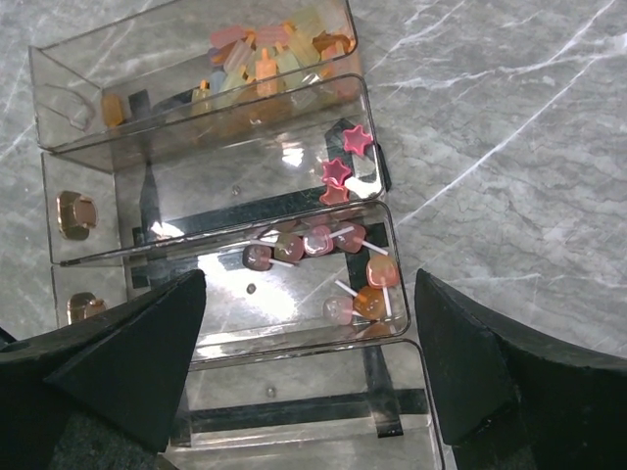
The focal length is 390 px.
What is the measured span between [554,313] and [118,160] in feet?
1.114

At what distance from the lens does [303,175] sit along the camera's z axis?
0.294 m

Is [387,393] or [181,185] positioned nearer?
[387,393]

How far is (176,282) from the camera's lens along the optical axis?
0.126m

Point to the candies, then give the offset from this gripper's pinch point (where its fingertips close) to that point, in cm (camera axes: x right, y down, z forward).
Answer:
(265, 55), offset (-3.6, -15.3, 14.1)

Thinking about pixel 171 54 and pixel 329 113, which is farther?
pixel 171 54

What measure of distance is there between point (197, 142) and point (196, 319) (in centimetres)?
21.0

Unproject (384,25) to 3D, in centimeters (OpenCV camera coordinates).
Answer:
(4.8, -15.7, 29.1)

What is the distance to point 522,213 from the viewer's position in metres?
0.261

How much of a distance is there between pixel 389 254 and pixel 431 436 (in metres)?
0.128

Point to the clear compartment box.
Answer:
(60, 97)

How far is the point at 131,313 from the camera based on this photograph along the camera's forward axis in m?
0.098

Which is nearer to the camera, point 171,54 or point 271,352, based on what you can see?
point 271,352

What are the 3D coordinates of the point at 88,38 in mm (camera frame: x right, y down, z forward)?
(-211, -176, 346)

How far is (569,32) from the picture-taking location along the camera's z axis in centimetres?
26.4

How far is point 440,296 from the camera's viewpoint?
0.377 feet

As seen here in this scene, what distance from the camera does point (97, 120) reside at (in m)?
0.321

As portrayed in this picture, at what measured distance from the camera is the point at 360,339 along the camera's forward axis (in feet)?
0.903

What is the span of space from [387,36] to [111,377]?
29.1cm
